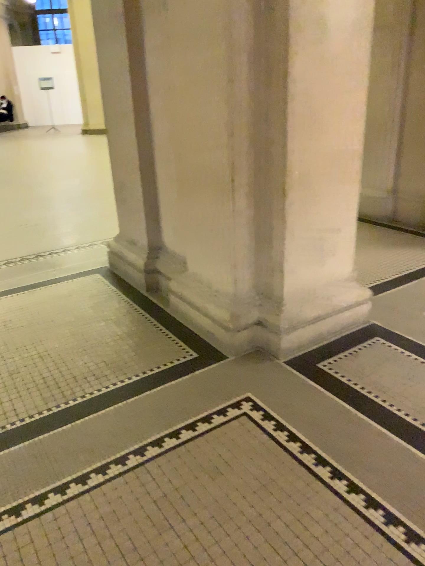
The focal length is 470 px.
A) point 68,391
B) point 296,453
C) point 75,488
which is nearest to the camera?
point 75,488

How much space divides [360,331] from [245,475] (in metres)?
1.29

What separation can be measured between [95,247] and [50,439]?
2.64 m

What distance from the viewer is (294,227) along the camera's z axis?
7.91 ft

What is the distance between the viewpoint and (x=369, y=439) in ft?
6.21

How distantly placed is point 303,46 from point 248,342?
58.1 inches

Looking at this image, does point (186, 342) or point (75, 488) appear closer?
point (75, 488)

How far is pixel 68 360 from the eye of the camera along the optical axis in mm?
2547

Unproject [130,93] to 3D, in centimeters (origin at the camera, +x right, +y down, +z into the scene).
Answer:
(-51, -117, 297)

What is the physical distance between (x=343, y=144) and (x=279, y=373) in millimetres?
1233

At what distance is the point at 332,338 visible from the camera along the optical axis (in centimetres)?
266

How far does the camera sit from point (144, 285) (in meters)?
3.33

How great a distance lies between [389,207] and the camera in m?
4.67

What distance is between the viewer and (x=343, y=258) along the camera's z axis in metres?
2.71

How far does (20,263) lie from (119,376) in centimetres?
211

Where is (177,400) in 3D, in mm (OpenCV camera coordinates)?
(-161, 577, 2189)

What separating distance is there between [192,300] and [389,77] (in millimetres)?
3084

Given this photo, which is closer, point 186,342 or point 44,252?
point 186,342

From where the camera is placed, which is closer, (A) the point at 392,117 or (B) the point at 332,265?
(B) the point at 332,265

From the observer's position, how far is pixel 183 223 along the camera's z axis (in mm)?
2840

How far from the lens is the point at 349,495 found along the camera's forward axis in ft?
5.40

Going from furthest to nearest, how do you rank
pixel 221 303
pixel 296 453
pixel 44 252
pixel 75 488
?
pixel 44 252, pixel 221 303, pixel 296 453, pixel 75 488

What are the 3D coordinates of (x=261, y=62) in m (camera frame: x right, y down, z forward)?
(0.23, -0.98, 2.13)
